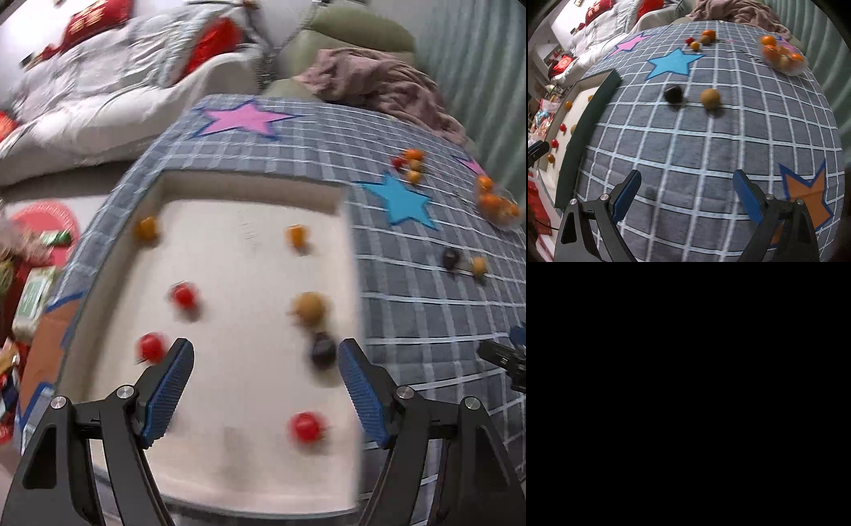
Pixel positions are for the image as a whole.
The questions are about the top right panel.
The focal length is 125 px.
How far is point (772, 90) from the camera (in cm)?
15.6
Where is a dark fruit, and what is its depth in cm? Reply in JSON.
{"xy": [673, 94], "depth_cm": 15.4}
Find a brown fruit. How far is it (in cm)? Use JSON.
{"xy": [710, 98], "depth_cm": 13.8}
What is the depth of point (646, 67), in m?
0.226
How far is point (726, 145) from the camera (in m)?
0.131
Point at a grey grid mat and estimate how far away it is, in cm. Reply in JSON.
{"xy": [709, 145], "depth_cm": 13.4}
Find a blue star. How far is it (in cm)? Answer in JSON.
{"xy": [672, 63], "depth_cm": 21.5}
